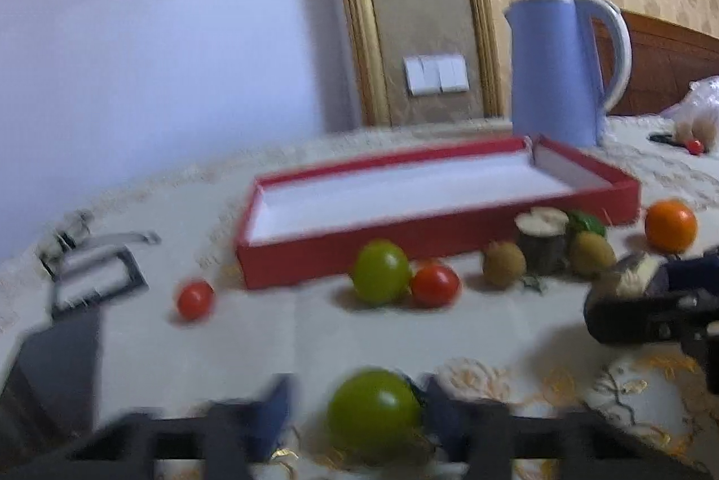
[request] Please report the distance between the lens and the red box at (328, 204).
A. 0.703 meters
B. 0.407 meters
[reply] B. 0.407 meters
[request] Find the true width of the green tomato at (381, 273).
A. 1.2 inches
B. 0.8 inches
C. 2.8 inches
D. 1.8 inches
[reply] A. 1.2 inches
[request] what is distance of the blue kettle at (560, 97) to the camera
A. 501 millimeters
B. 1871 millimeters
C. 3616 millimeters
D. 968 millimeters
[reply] A. 501 millimeters
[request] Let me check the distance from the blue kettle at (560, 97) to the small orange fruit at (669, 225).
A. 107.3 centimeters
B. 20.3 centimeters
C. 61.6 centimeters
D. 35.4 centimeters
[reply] D. 35.4 centimeters
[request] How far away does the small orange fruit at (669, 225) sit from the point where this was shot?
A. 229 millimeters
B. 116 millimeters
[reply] A. 229 millimeters
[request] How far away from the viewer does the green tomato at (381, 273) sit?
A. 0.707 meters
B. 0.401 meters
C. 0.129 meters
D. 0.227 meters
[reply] D. 0.227 meters
